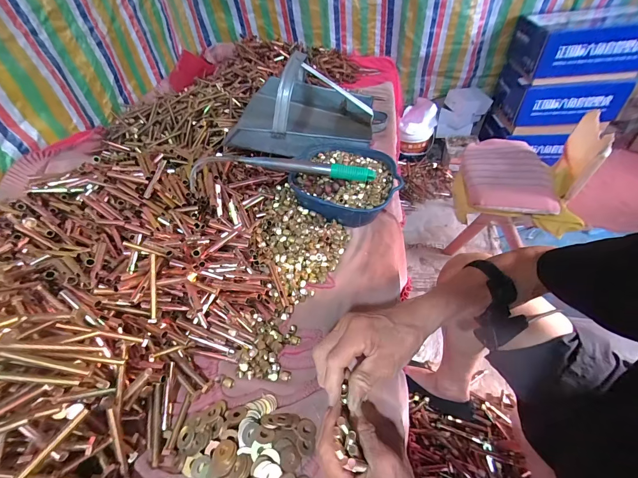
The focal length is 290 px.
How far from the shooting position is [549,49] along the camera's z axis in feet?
3.812

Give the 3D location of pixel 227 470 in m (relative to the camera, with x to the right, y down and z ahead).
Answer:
(-0.106, 0.267, 0.338)

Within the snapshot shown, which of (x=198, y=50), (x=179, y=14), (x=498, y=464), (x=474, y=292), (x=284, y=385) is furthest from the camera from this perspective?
(x=198, y=50)

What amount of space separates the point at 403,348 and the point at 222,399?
0.269 metres

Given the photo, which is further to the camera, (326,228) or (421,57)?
(421,57)

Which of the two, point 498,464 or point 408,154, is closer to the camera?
point 498,464

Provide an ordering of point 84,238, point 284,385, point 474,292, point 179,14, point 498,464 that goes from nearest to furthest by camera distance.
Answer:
point 474,292, point 284,385, point 84,238, point 498,464, point 179,14

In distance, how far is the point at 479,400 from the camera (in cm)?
78.7

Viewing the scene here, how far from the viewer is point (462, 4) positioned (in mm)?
1333

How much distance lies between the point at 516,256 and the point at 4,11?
1.226 m

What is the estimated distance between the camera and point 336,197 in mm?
562

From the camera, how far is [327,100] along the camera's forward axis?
92.9 centimetres

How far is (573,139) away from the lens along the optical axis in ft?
3.134

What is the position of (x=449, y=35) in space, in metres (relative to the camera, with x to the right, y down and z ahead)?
(0.617, -0.961, 1.379)

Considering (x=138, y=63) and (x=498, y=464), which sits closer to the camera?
(x=498, y=464)

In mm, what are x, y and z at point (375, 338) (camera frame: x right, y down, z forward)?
(59, 104, 307)

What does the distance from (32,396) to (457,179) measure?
1129 millimetres

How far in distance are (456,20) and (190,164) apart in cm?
143.8

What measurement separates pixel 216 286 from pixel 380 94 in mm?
1025

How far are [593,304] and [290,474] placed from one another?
16.15 inches

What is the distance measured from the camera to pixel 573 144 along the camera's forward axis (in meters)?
0.956

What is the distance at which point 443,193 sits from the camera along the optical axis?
139.2 centimetres

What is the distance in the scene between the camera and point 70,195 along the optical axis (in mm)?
586
